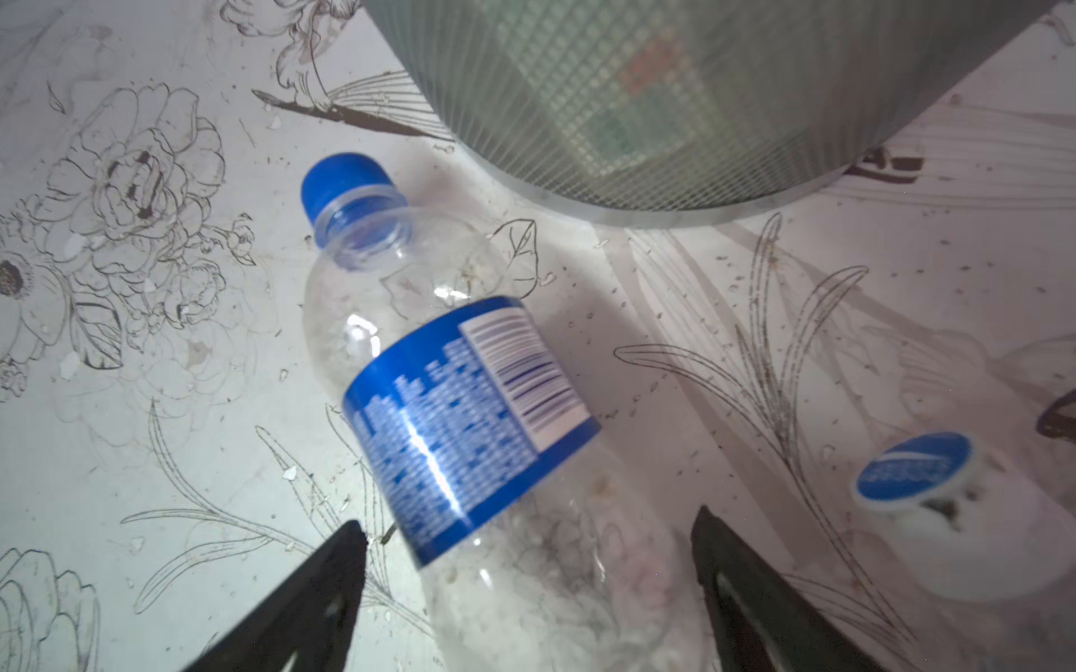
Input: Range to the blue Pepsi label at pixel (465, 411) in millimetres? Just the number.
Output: 80
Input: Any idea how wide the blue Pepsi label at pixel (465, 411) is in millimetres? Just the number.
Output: 49
